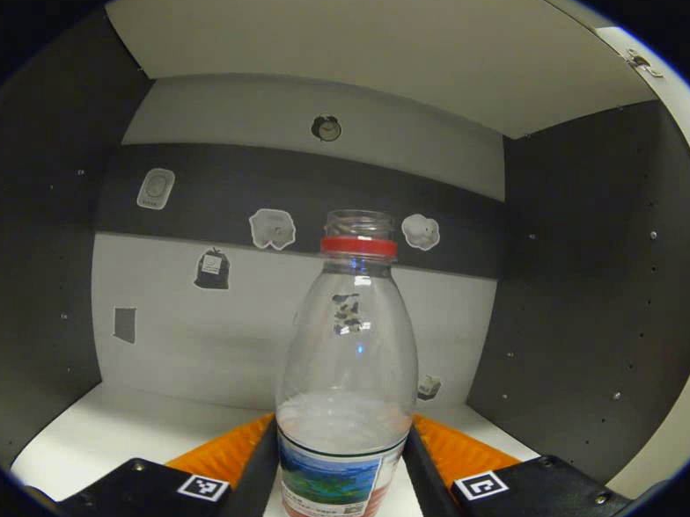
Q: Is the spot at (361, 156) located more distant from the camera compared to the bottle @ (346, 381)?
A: Yes
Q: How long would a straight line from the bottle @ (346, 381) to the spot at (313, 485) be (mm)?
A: Approximately 61 mm
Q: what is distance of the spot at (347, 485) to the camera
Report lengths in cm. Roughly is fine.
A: Approximately 8 cm
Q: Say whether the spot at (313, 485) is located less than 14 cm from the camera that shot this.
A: Yes
